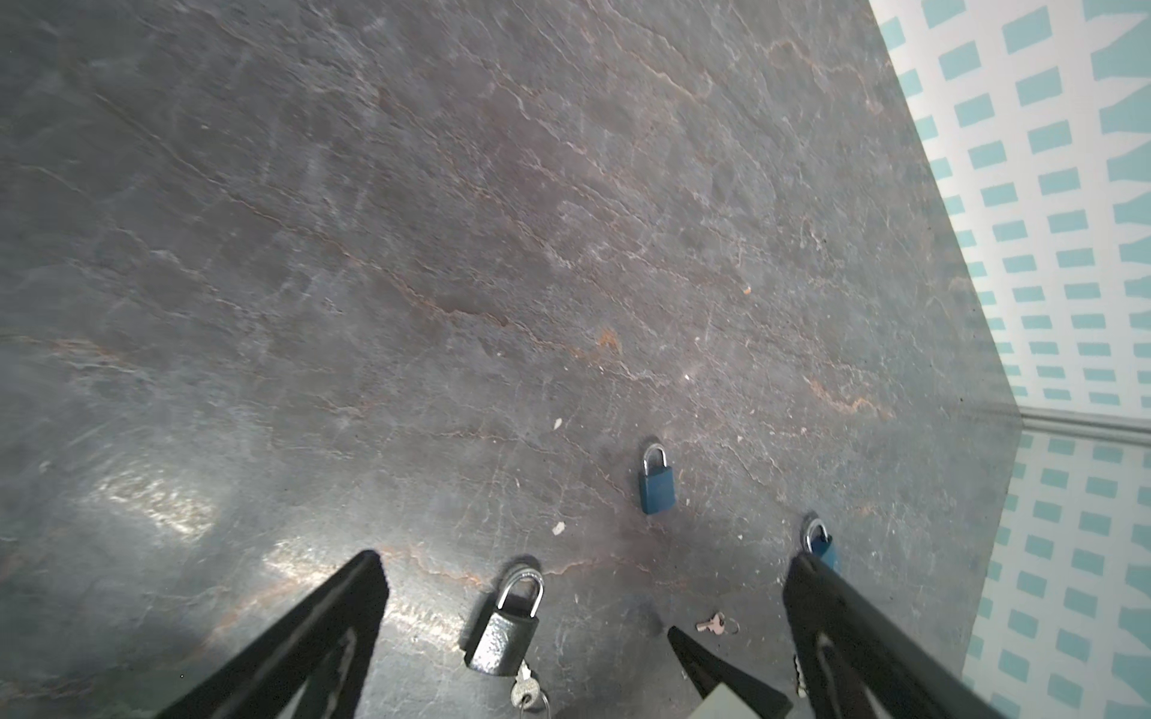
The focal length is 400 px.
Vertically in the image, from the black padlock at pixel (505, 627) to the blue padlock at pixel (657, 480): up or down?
up

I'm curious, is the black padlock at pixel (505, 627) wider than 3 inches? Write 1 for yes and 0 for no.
0

